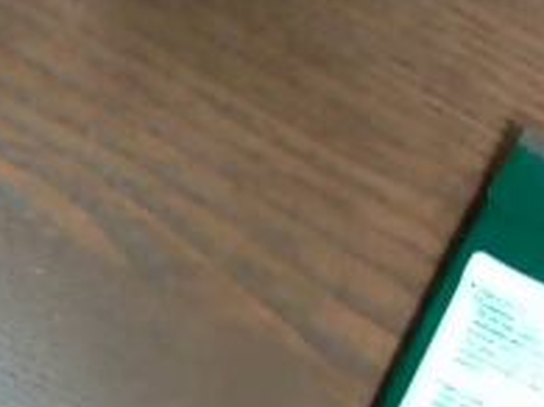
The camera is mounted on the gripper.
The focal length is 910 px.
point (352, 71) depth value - 13 inches
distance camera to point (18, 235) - 12 inches
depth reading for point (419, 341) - 13 inches
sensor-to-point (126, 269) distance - 13 inches
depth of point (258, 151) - 13 inches
